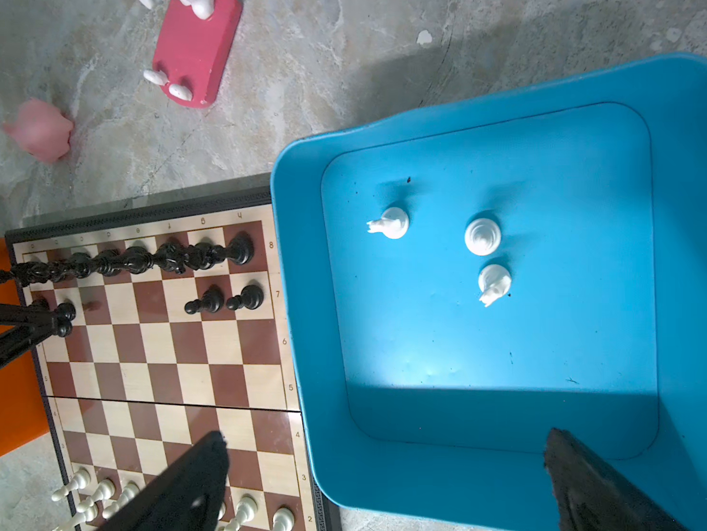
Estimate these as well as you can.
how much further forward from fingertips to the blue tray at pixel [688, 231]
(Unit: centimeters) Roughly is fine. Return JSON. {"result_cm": 7}
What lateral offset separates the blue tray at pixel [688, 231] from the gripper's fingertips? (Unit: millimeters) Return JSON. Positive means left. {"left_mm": -130}
